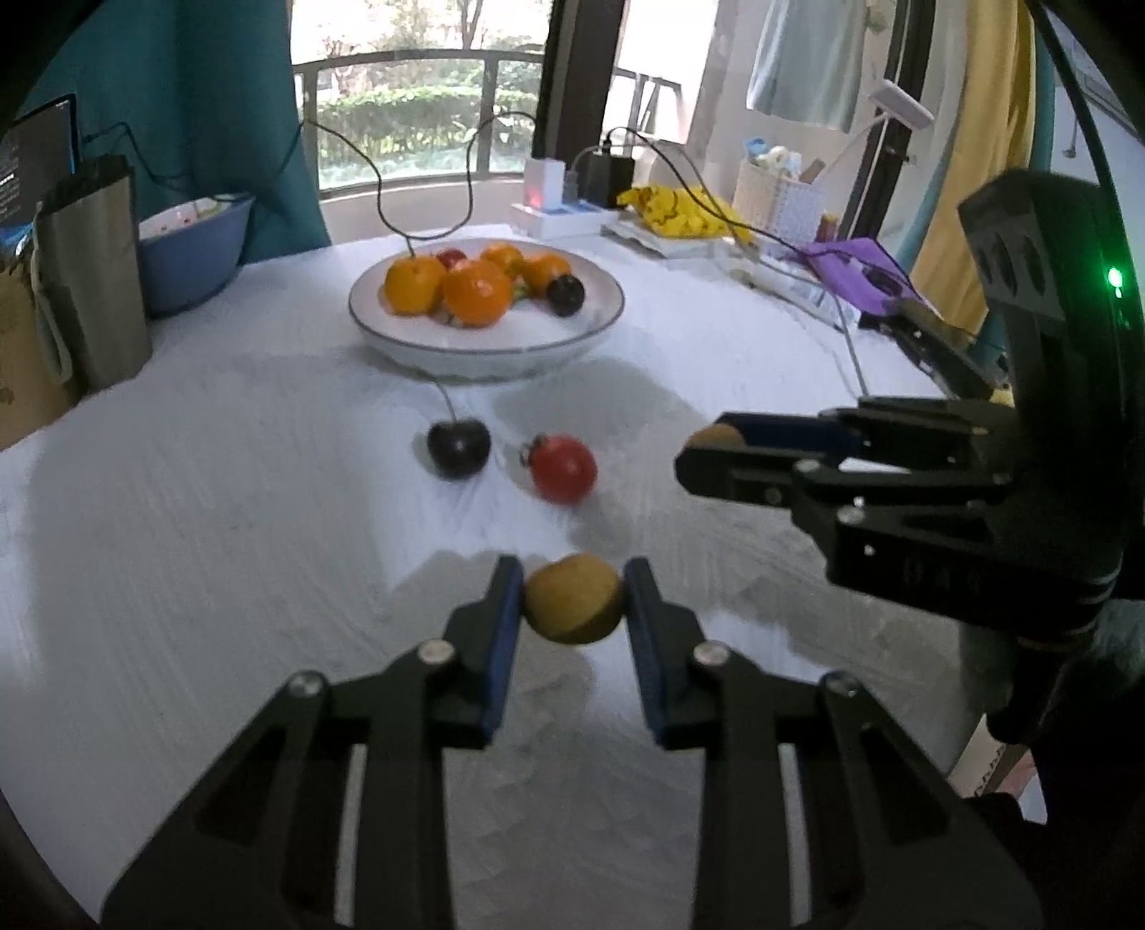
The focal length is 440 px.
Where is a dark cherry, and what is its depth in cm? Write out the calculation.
Pixel: (459, 443)
Edge pixels: (429, 452), (490, 446)
Size in pixels = sqrt((490 - 429)^2 + (452 - 446)^2) = 61 px
Actual size ≈ 2.5 cm
Distance = focal length * actual size / size in pixels = 440 * 2.5 / 61 = 18.0 cm
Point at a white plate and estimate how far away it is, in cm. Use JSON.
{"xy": [538, 328], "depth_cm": 27.1}
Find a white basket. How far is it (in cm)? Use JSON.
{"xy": [769, 202], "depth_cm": 43.4}
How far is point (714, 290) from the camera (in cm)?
37.1
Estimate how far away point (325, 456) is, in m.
0.180
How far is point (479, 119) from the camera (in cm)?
144.7
